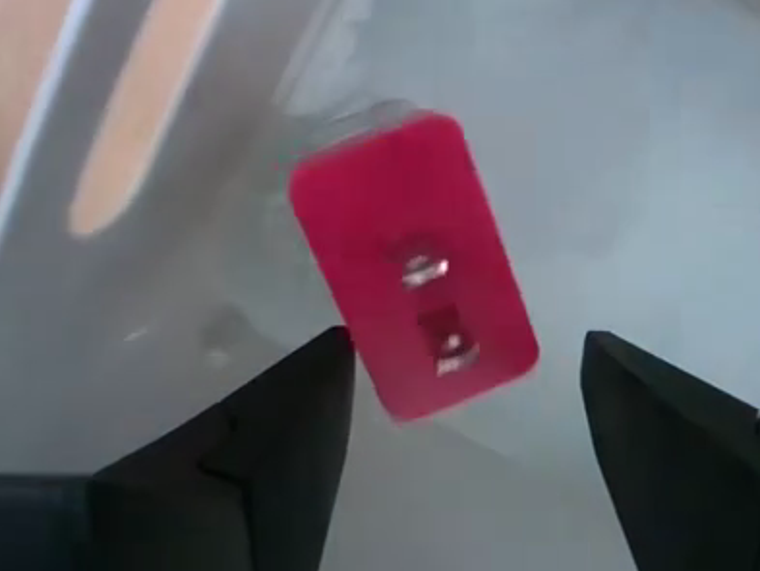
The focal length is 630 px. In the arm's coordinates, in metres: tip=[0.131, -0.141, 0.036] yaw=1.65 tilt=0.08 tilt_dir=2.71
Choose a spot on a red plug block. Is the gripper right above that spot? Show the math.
Red plug block: pixel (412, 264)
Going straight down, the gripper lands at: (465, 355)
Gap right in the picture ≈ -0.010 m
Gap up in the picture ≈ 0.019 m
Picture right, in the arm's axes = (cos(yaw), sin(yaw)) = (cos(1.65), sin(1.65)) = (-0.079, 0.997)
Picture up, in the arm's axes = (-sin(yaw), cos(yaw)) = (-0.997, -0.079)
Move = gap right · picture right + gap up · picture up = -0.010 · (-0.079, 0.997) + 0.019 · (-0.997, -0.079) = (-0.018, -0.011) m
Goal = tip + move = (0.131, -0.141) + (-0.018, -0.011) = (0.113, -0.152) m
Length of the move = √((-0.018)² + (-0.011)²) = 0.021 m
Lined up (within 0.02 m)? 0.021 ≥ 0.02, so no
